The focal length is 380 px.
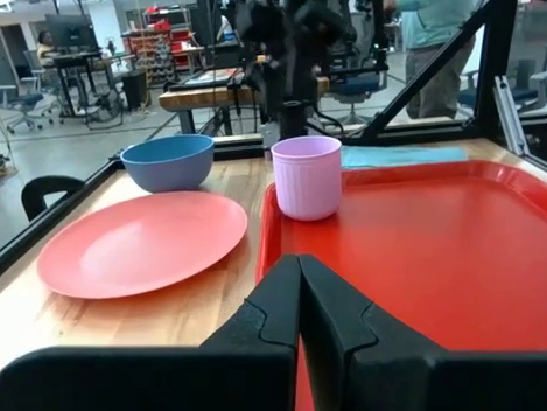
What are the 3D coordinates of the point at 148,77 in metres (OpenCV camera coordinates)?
(-1.643, -1.679, 4.937)

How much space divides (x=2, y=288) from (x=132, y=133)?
4.11m

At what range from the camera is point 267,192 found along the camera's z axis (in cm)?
55.4

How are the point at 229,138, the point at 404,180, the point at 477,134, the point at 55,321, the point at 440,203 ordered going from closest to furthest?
1. the point at 55,321
2. the point at 440,203
3. the point at 404,180
4. the point at 477,134
5. the point at 229,138

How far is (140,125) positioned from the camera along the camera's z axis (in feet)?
14.91

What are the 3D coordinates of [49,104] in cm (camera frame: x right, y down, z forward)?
(-297.0, -133.8, 492.9)

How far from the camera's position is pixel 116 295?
1.239 ft

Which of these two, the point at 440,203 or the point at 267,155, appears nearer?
the point at 440,203

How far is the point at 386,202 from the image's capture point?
0.53m

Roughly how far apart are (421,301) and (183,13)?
5155 mm

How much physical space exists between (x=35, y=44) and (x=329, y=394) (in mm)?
5798

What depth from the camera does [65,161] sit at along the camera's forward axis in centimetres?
349.3

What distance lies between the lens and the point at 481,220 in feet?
1.51

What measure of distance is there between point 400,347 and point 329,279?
3.0cm

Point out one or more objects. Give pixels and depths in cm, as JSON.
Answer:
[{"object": "tray", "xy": [498, 239], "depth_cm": 41.7}]

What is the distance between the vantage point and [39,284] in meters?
0.42

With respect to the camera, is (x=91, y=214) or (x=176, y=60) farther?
(x=176, y=60)

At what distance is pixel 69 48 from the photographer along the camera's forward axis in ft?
15.15
